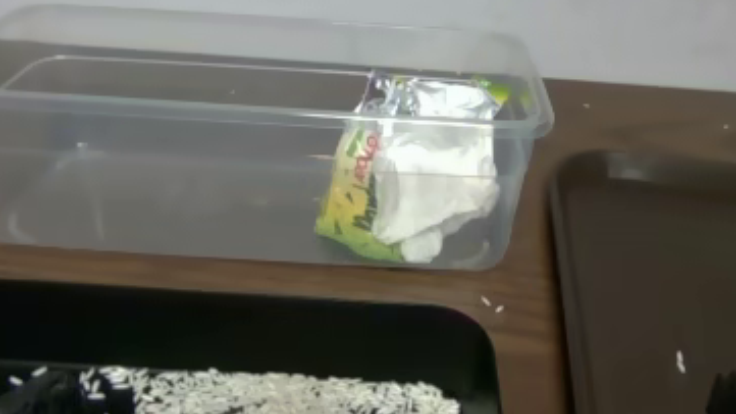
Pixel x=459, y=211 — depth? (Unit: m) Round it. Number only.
0.35
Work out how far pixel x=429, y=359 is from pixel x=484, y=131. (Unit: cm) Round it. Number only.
11
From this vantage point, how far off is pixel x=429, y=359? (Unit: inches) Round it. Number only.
12
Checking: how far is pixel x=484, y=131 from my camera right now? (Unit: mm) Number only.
313
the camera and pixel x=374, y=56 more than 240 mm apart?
yep
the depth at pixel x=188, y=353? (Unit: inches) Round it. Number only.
12
